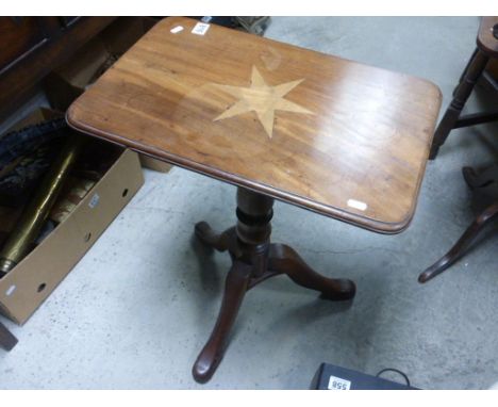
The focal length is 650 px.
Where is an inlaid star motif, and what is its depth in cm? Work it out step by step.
Position in the image: (262, 100)
Opposite edges: (217, 86), (313, 113)
Apparent span = √((313 − 217)² + (113 − 86)²) = 100 px
Physical span ≈ 17.7 cm
Depth = focal length × physical span / apparent span = 650 × 17.7 / 100 = 115.0 cm
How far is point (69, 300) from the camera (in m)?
1.58
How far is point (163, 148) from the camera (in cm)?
107.8
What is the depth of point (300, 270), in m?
1.52
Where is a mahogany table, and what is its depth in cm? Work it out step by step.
Position in the image: (268, 142)
Opposite edges: (99, 81), (415, 196)
Apparent span = √((415 − 99)² + (196 − 81)²) = 336 px
Physical span ≈ 58.9 cm
Depth = focal length × physical span / apparent span = 650 × 58.9 / 336 = 113.9 cm
